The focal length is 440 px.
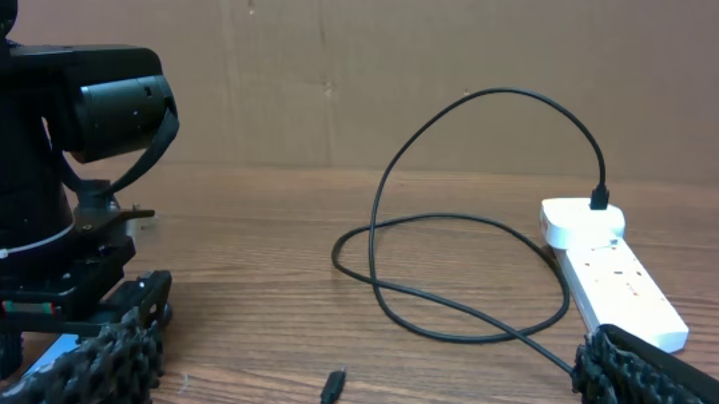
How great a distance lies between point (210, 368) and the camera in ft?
1.075

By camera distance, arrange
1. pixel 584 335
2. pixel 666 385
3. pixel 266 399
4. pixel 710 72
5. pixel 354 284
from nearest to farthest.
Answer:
1. pixel 666 385
2. pixel 266 399
3. pixel 584 335
4. pixel 354 284
5. pixel 710 72

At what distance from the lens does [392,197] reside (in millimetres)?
555

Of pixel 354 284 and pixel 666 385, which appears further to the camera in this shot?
pixel 354 284

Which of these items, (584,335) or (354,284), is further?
(354,284)

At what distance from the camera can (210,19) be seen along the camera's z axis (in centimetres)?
59.4

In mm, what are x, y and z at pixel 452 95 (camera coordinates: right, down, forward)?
(125, -143, 573)

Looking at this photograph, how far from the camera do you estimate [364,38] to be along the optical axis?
0.564 meters

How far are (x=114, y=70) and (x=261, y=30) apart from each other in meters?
0.362

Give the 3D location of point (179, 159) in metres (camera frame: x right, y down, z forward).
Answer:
(-0.285, -0.068, 0.702)

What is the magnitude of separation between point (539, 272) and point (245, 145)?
45.9 centimetres

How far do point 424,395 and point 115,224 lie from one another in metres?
0.241

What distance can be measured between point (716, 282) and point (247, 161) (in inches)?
23.42

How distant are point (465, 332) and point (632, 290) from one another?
134 mm

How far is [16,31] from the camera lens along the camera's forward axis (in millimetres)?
660

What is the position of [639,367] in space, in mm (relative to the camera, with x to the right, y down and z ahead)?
(51, 30, 77)

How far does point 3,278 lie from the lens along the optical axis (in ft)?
0.822

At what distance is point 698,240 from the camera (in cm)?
43.2

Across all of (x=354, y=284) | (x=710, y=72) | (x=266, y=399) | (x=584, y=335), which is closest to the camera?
(x=266, y=399)

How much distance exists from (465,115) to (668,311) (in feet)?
1.136

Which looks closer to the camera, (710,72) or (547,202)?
(547,202)

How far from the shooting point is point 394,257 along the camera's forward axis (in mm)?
438

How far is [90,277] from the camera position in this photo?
263 millimetres
